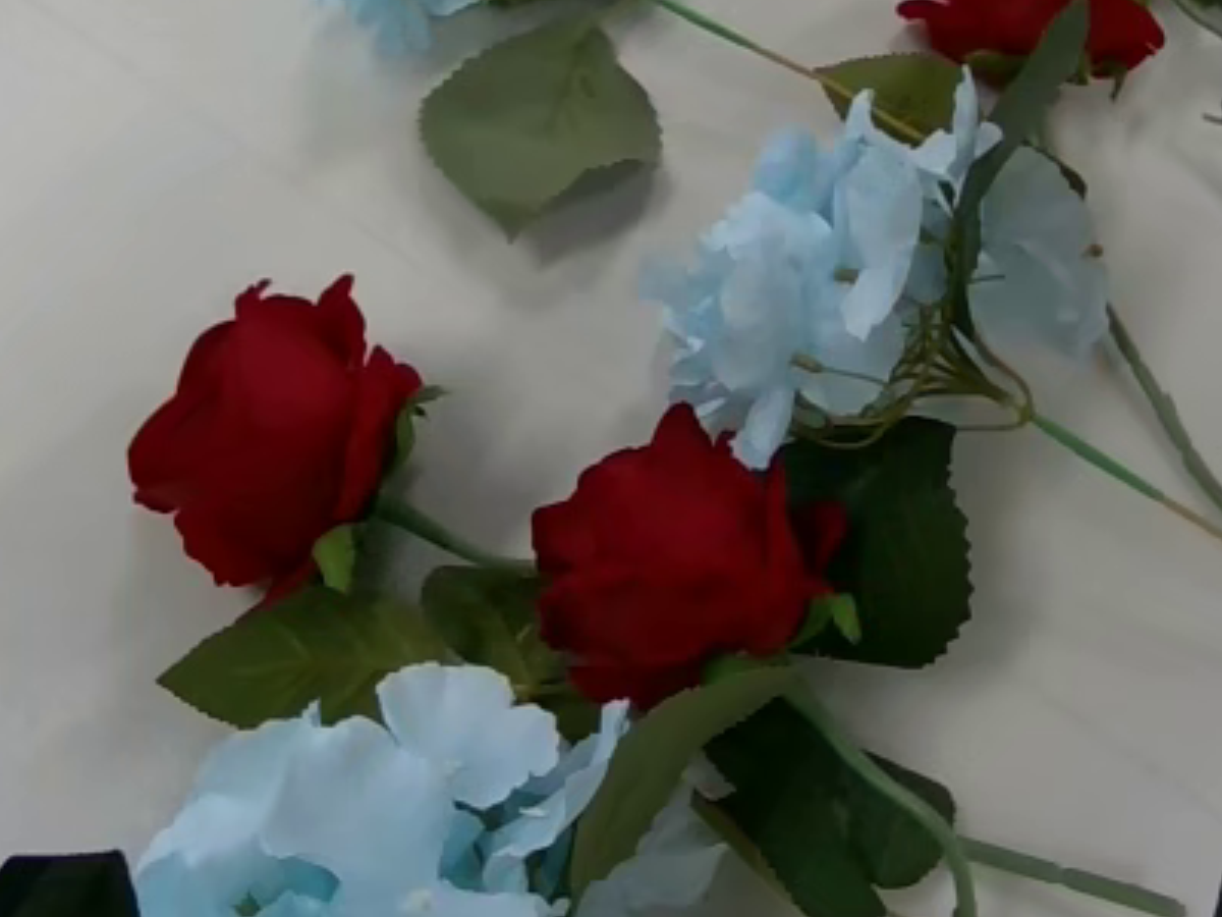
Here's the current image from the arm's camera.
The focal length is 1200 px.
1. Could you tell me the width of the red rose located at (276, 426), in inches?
Approximately 2.9 inches.
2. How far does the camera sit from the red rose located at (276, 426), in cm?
Approximately 29.9 centimetres.
